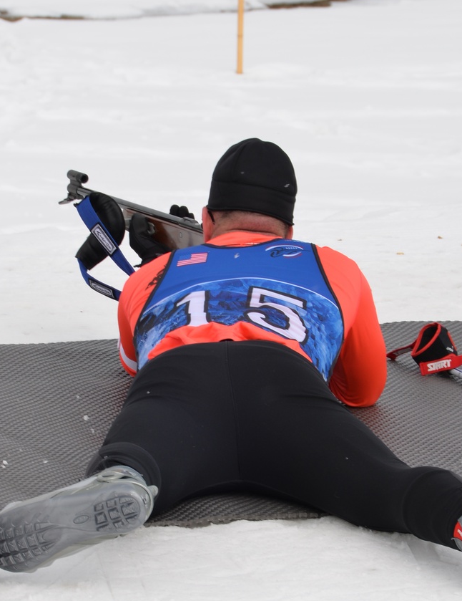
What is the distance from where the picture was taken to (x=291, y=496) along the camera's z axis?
3.66 m

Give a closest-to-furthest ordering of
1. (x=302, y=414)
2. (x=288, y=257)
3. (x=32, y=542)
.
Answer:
(x=32, y=542) < (x=302, y=414) < (x=288, y=257)

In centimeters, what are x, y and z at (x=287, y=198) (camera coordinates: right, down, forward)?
(12, -22, 446)

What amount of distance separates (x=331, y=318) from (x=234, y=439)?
61cm

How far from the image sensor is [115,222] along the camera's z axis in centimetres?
549

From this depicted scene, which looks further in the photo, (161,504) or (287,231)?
(287,231)

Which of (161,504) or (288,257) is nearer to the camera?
(161,504)

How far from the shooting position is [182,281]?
13.8ft

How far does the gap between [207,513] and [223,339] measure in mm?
335

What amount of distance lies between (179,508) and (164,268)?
80 centimetres

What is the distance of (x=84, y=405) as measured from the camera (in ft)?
15.8

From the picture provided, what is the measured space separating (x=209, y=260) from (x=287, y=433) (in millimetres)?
798

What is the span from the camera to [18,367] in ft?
17.0

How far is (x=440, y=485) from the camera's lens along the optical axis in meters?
3.26

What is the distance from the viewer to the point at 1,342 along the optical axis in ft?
19.2

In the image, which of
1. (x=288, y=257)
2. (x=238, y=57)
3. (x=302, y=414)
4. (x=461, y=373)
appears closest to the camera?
(x=302, y=414)

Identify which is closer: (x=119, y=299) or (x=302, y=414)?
(x=302, y=414)

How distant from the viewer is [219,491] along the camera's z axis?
3733mm

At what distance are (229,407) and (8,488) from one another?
54 centimetres

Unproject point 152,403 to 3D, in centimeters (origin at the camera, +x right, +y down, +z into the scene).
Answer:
(-13, 18, 356)

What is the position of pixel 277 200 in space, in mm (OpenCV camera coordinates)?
(98, -213, 4417)

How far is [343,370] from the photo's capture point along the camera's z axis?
4533mm

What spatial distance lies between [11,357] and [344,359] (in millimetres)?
1186
